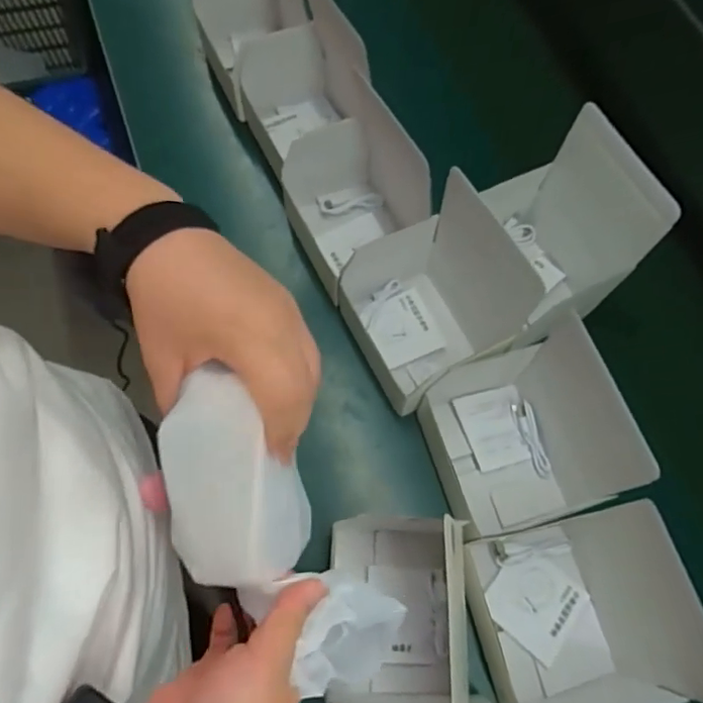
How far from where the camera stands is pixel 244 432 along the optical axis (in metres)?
0.298

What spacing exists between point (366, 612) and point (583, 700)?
32.5 centimetres

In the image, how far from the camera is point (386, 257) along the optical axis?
605 mm

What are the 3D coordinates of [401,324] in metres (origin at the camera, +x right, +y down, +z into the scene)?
(0.056, -0.030, 0.638)

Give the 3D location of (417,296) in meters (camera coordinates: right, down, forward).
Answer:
(0.076, -0.063, 0.652)

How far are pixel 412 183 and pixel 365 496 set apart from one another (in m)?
0.376

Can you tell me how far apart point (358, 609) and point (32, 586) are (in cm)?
17.2

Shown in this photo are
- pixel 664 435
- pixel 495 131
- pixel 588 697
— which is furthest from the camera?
pixel 495 131

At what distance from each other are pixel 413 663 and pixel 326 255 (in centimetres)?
43.0

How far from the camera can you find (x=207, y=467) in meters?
0.304

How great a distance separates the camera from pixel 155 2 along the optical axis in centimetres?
94.5

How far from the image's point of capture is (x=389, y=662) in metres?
0.515

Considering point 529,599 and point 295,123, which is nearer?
point 529,599

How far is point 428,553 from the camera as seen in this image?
21.80 inches

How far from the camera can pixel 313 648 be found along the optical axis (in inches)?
12.83

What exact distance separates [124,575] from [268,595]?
0.275 ft

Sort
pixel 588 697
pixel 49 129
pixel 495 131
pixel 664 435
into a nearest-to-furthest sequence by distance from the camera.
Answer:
pixel 49 129, pixel 588 697, pixel 664 435, pixel 495 131

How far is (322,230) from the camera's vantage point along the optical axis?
2.233 ft

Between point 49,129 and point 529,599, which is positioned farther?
point 529,599

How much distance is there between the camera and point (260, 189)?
0.747m

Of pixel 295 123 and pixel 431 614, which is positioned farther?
pixel 295 123

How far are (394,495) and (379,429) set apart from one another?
0.071m

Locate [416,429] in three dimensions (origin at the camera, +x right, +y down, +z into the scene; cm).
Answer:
(7.0, 8.4, 61.2)
